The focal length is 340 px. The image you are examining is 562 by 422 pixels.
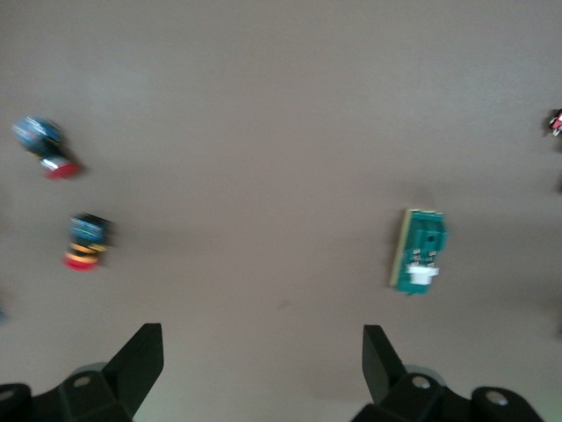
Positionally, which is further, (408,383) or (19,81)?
(19,81)

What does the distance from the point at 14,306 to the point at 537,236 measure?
0.814 m

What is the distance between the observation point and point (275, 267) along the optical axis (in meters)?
0.516

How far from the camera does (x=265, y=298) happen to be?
529 millimetres

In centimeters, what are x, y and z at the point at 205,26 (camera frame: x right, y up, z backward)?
(-10.1, 24.0, -43.3)

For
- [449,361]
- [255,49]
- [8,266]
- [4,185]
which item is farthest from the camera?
[449,361]

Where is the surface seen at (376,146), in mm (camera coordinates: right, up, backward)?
(129, 95, -474)

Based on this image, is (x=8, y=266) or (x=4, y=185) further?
(x=8, y=266)

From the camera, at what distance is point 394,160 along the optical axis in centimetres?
47.9

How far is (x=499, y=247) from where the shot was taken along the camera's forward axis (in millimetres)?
514

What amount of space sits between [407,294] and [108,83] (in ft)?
1.730

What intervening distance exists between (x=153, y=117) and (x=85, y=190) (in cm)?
14.6

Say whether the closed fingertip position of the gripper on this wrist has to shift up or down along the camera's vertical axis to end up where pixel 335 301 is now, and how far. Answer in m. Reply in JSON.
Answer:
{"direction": "down", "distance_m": 0.073}

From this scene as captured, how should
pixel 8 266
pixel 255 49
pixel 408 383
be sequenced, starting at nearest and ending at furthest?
pixel 408 383
pixel 255 49
pixel 8 266

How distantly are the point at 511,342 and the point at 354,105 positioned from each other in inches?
18.24

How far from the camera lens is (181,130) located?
1.525ft

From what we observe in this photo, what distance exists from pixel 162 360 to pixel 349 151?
38.2cm

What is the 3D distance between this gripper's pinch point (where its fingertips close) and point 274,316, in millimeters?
386

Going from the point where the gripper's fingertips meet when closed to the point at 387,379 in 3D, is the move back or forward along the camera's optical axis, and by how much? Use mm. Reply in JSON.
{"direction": "back", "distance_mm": 49}

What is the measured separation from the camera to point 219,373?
56.1 centimetres

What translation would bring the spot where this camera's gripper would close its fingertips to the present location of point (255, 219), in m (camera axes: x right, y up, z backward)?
(-0.031, 0.056, -0.333)

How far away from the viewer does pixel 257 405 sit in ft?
1.898

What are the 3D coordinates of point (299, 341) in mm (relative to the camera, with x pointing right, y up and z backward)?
(26, -205, -549)

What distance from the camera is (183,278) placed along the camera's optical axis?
1.703ft

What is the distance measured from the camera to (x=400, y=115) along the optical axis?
18.26 inches

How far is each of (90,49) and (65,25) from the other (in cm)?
3.9
